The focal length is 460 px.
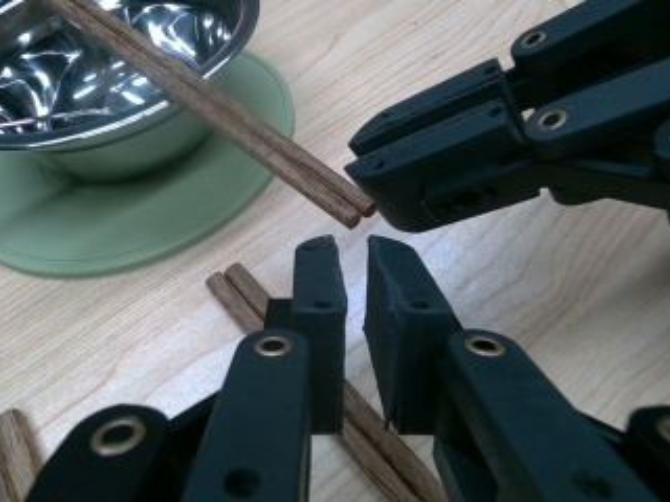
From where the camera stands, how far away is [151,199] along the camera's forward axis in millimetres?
185

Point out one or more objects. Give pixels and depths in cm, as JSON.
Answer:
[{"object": "green mat", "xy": [72, 235], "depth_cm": 17.8}, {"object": "bowl", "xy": [124, 157], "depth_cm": 17.0}]

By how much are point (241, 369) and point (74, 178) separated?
17.6 cm

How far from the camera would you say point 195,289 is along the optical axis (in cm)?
16.4

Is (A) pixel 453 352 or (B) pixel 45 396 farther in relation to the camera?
(B) pixel 45 396

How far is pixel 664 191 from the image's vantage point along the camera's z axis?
0.082 metres

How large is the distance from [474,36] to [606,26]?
0.160m

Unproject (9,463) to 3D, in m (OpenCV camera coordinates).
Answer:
(-0.096, 0.062, 0.126)

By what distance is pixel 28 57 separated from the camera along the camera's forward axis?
0.202 meters

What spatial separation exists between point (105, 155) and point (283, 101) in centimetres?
8.8

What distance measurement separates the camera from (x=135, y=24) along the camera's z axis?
0.219 meters

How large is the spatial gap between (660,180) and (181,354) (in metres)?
0.135

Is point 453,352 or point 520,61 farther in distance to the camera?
point 520,61

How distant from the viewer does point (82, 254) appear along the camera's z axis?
0.565 ft

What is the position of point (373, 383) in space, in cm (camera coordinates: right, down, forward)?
(1.2, 4.0, 13.9)

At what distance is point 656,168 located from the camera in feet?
0.266

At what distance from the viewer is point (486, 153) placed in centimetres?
9.6

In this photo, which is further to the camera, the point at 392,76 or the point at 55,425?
the point at 392,76
